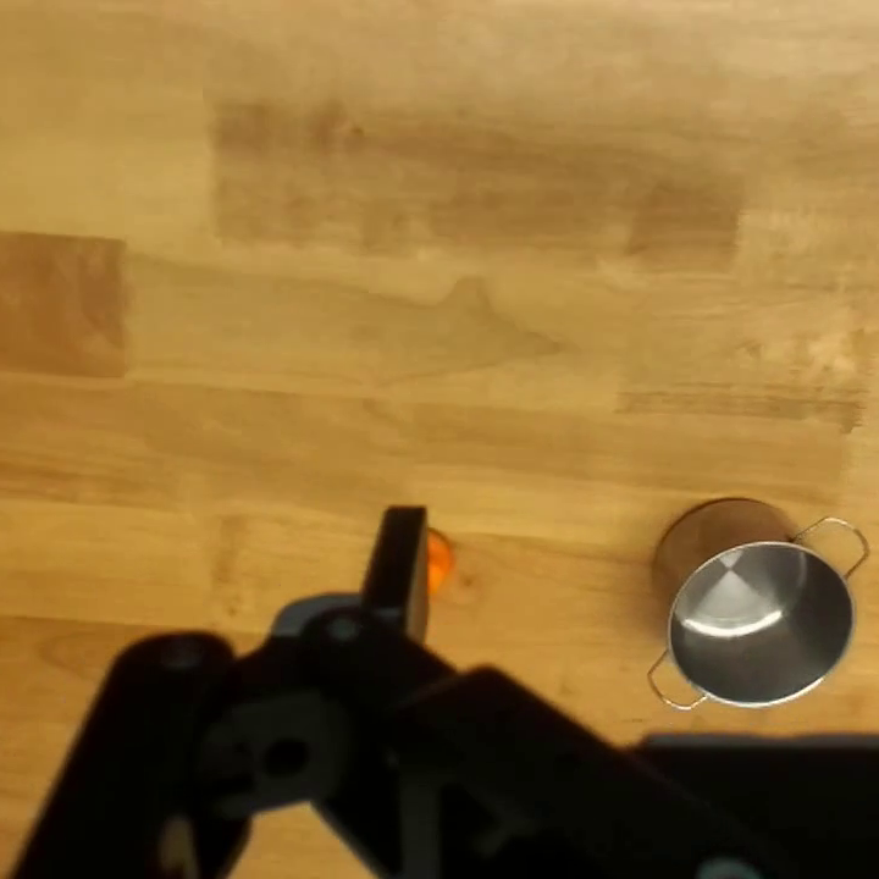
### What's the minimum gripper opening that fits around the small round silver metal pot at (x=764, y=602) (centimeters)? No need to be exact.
10 centimeters.

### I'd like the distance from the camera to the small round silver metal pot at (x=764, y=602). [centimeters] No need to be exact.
51 centimeters.

